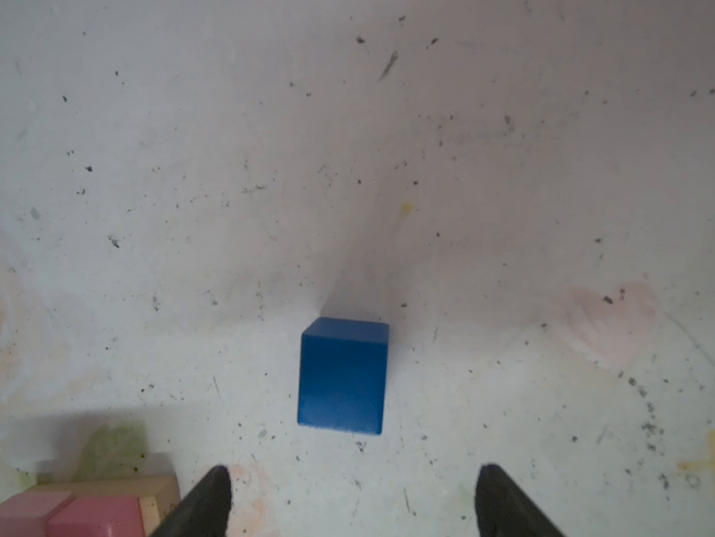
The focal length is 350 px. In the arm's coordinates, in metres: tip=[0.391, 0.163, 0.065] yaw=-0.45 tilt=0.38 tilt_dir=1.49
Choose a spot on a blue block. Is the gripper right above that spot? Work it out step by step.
Blue block: at (343, 376)
Spot straight below the gripper: (360, 438)
Offset right in the image: about -0.006 m
Offset up in the image: about 0.020 m
Image right, in the arm's axes = (cos(yaw), sin(yaw)) = (cos(-0.45), sin(-0.45)) = (0.900, -0.435)
Image up, in the arm's axes = (-sin(yaw), cos(yaw)) = (0.435, 0.900)
Move = offset right * image right + offset up * image up = -0.006 * (0.900, -0.435) + 0.020 * (0.435, 0.900) = (0.003, 0.021) m
Goal = tip + move = (0.391, 0.163) + (0.003, 0.021) = (0.394, 0.184) m
Length of the move = sqrt(0.003^2 + 0.021^2) = 0.021 m
Lined up (within 0.02 m)? 0.021 >= 0.02, so no
